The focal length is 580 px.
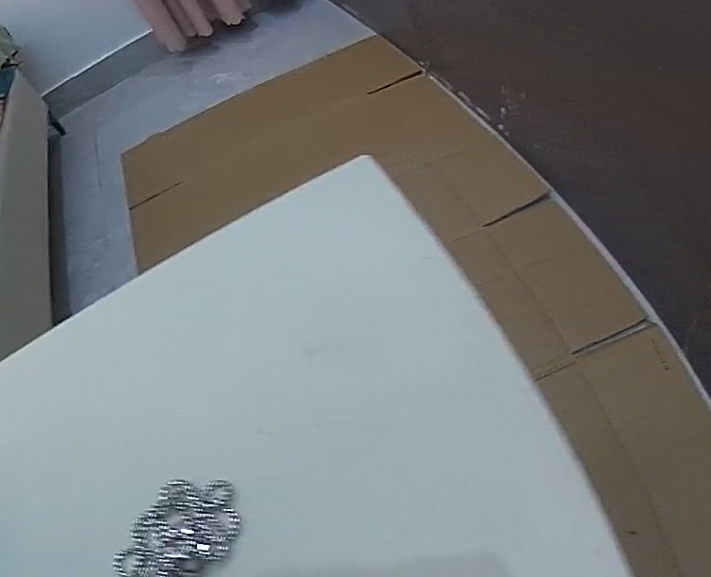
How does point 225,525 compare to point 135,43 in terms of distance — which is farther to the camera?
point 135,43

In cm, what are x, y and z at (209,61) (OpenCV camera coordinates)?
(-35.7, -64.6, 149.7)

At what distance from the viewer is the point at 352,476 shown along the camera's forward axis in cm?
20.7

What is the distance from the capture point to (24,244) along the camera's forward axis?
87.7 centimetres

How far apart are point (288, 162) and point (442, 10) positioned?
1.372ft

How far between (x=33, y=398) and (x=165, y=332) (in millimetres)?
87

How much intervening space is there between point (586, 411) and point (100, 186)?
1.118m

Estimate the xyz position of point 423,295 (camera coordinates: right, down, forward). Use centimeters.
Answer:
(2.9, 0.2, 24.7)

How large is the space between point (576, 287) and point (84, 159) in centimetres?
120.0

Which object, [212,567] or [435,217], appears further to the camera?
[435,217]

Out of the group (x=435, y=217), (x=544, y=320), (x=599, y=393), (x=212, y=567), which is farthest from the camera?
(x=435, y=217)

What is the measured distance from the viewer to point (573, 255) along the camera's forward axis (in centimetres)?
80.5

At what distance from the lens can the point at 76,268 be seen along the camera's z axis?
3.573ft

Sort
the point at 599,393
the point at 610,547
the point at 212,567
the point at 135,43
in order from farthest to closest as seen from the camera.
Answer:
the point at 135,43, the point at 599,393, the point at 212,567, the point at 610,547

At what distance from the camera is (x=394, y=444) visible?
210mm

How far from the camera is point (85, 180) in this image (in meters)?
1.302

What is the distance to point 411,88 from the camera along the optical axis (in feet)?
3.775

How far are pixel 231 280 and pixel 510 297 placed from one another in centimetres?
57.1

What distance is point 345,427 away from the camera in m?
0.220

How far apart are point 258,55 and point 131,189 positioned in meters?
0.519

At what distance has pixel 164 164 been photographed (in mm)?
1223

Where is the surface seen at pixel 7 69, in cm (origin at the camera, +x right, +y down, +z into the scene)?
(-82.4, -62.7, 123.2)

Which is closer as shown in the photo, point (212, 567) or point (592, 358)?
point (212, 567)
